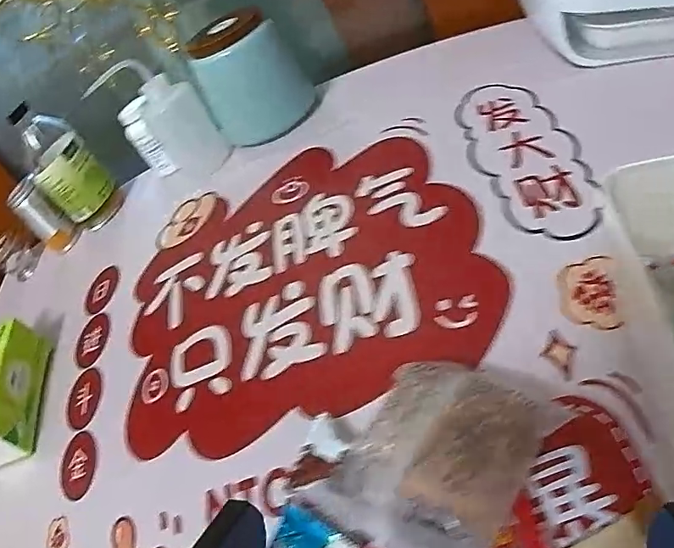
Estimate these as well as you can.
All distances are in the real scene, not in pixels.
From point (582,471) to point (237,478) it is 21.9 cm.
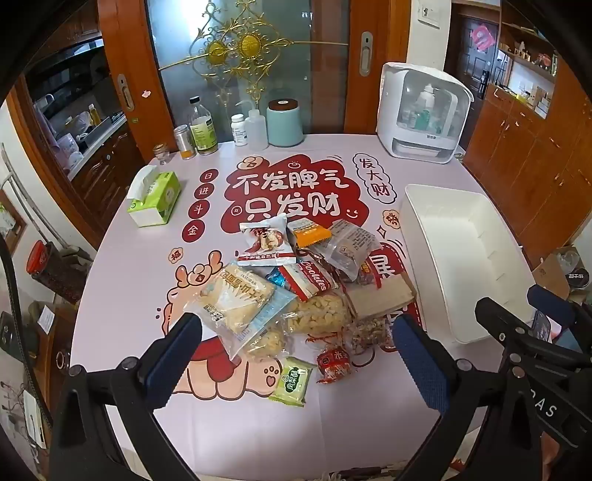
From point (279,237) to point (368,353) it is 23.5 cm.
